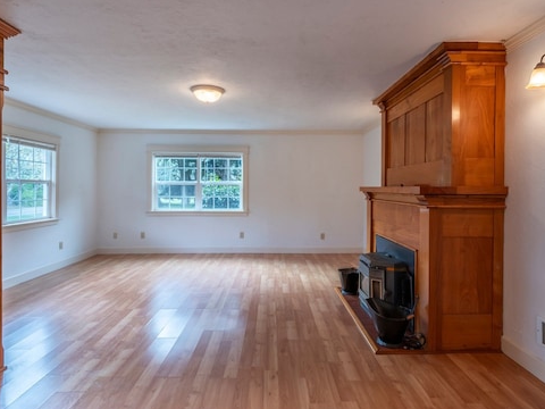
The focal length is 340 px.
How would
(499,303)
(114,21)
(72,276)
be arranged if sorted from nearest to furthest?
1. (114,21)
2. (499,303)
3. (72,276)

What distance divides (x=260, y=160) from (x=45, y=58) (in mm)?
3987

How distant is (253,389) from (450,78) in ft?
8.52

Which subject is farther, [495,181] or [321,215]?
[321,215]

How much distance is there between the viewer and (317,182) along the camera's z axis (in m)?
6.43

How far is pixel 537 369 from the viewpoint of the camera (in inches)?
88.3

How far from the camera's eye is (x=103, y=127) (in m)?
6.17

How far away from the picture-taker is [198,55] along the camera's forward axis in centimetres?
270

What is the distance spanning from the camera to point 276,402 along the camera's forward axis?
79.4 inches

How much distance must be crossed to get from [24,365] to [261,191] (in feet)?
14.8

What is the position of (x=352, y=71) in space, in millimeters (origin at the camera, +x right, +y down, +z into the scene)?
(734, -1221, 3019)

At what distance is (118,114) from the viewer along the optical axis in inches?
197

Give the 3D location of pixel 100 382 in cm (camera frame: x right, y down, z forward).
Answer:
(-111, 115, 223)

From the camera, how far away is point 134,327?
310cm

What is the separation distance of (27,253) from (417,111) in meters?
5.22

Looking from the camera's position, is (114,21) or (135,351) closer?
(114,21)

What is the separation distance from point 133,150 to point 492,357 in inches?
243

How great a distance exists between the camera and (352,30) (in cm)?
223

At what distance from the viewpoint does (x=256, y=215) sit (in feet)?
21.3

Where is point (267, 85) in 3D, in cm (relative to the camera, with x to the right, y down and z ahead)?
(-5, -125, 349)

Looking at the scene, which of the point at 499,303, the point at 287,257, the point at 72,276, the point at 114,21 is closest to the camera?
the point at 114,21

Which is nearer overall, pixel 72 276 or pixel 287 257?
pixel 72 276

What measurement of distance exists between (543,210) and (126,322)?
11.4ft
